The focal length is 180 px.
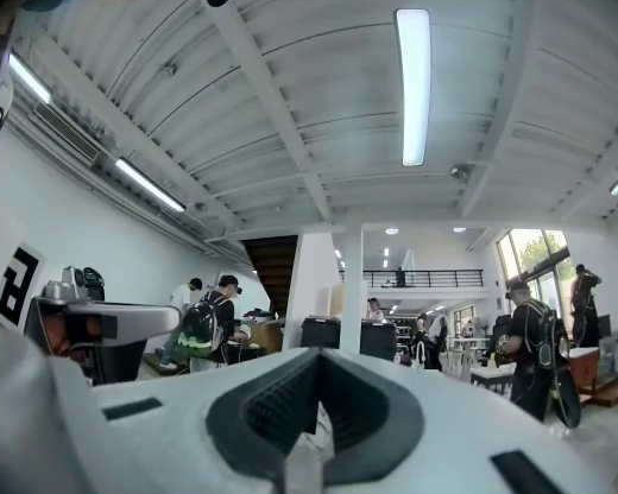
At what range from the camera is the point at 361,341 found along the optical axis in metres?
1.90

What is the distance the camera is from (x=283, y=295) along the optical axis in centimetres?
405.7

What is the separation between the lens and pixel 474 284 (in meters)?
3.56

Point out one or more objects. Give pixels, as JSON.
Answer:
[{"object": "ceiling light", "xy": [411, 84]}]

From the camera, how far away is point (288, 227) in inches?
107.82

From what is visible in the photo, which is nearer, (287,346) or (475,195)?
(475,195)

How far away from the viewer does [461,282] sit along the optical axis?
3.79 metres

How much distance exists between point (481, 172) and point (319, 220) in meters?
2.07

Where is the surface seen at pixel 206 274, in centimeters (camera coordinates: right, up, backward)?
(-246.9, -63.2, -400.6)

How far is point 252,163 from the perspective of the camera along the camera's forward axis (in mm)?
1966

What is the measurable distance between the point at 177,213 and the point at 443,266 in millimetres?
6332

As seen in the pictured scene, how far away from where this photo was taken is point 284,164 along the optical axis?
76.43 inches

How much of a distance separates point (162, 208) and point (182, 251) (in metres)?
1.00

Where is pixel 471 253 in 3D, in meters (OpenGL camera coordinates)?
(4.541, -0.097, -3.912)

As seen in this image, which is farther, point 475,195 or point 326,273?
point 326,273

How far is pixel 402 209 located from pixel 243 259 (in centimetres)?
360.6

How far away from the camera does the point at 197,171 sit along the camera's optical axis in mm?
2115
